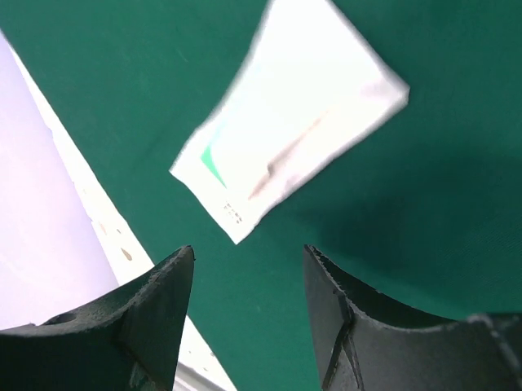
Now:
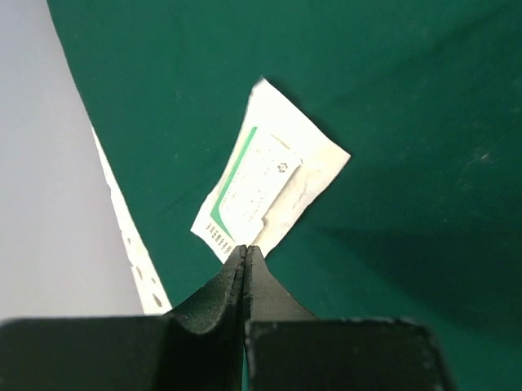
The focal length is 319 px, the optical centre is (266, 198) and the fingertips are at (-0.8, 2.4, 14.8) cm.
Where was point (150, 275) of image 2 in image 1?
[115, 227]
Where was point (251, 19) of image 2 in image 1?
out of view
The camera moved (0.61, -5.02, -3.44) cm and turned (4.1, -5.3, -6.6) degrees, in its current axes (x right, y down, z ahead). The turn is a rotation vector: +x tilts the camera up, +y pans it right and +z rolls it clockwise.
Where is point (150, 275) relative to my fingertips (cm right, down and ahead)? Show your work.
In image 1: (115, 227)
Lens distortion: small
Without the rotation = (115, 227) rotated by (-4.1, 5.3, 6.6) degrees = (145, 233)
Shift in y = 233 - 275 = -42 px
Pixels from centre = 233 - 198 = 35 px
Depth = (focal length × move down - pixels from centre × move ahead) / shift = (319 × (-5.02) - 35 × (-3.44)) / (-42) = (-1601.38 - (-120.4)) / (-42) = -1480.98 / (-42) = 35.3 cm
Right of the camera = (x - centre x) × depth / focal length = (150 - 266) × 35.3 / 319 = -12.8 cm
Down from the camera = (y - centre y) × depth / focal length = (275 - 198) × 35.3 / 319 = 8.5 cm
Offset = (right, down, depth) - fingertips = (-12.8, 8.5, 35.3) - (-0.8, 2.4, 14.8) = (-12.0, 6.1, 20.5) cm
Between the fingers? no
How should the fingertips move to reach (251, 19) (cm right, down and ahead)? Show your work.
In image 1: out of view, so can't triangulate
Estimated depth ≈ 14.8 cm
Right of the camera = (x - centre x) × depth / focal length = (251 - 266) × 14.8 / 319 = -0.7 cm
Down from the camera = (y - centre y) × depth / focal length = (19 - 198) × 14.8 / 319 = -8.3 cm
Offset = (right, down, depth) - fingertips = (-0.7, -8.3, 14.8) - (-0.8, 2.4, 14.8) = (0.1, -10.7, 0.0) cm
Between the fingers? no
